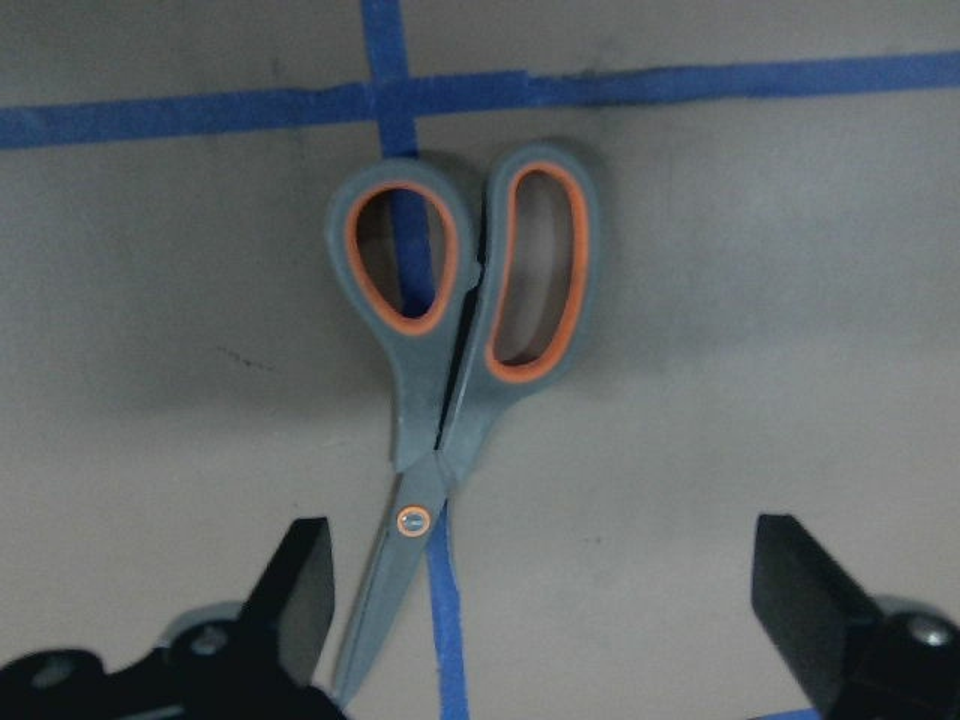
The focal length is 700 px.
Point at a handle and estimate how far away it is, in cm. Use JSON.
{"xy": [491, 383], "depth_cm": 21.0}
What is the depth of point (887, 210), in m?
0.22
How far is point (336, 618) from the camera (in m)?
0.23
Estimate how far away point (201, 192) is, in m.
0.19
